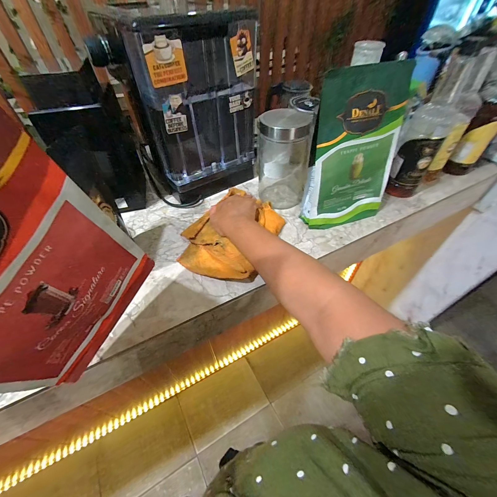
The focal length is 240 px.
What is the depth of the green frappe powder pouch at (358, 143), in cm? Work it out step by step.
Endpoints: (370, 64), (340, 225)
True size ≈ 29.9 cm
Apparent size = sqrt((370 - 340)^2 + (225 - 64)^2) = 164 px
Distance = focal length * true size / apparent size = 240 * 29.9 / 164 = 43.8 cm
